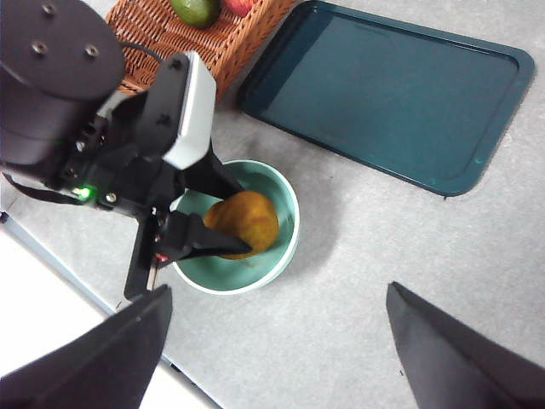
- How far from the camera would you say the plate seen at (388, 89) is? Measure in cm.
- 39.2 centimeters.
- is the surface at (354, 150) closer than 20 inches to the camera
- Yes.
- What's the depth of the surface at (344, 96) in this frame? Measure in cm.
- 40.4 centimeters.
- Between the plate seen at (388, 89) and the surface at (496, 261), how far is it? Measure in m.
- 0.192 meters.
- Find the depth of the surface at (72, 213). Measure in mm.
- 450 millimeters.
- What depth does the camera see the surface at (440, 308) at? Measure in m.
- 0.309 meters.
